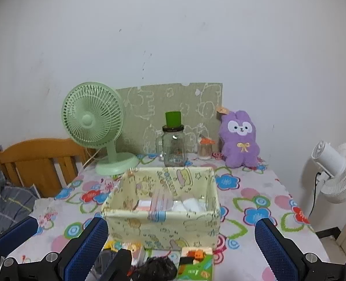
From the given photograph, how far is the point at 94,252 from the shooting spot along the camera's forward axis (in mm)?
80

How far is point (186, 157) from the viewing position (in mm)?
610

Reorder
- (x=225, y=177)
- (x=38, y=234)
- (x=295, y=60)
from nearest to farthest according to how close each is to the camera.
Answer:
1. (x=38, y=234)
2. (x=225, y=177)
3. (x=295, y=60)

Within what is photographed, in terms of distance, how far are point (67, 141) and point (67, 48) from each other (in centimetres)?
43.6

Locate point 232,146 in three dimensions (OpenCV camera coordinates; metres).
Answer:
(0.197, 0.017, 0.569)

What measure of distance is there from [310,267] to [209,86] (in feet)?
2.163

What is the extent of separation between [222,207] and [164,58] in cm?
55.1

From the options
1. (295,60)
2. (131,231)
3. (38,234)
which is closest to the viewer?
(131,231)

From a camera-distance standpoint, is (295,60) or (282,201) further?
(295,60)

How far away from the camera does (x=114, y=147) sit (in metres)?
0.629

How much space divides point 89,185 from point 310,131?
36.54 inches

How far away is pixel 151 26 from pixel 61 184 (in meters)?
0.904

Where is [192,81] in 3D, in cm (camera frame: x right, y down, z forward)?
(7.0, -22.3, 64.6)

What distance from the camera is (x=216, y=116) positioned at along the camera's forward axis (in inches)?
26.64

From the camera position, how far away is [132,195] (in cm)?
38.0

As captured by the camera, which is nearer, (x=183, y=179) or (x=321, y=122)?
(x=183, y=179)

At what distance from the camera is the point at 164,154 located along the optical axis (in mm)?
594

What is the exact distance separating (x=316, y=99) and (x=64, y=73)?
1129 mm

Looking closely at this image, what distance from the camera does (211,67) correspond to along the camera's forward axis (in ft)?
2.042

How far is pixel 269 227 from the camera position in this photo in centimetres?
8.3

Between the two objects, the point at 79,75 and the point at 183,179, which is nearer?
the point at 183,179

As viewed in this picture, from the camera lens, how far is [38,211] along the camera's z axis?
527mm

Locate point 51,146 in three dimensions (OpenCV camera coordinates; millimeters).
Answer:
(-609, 5, 741)
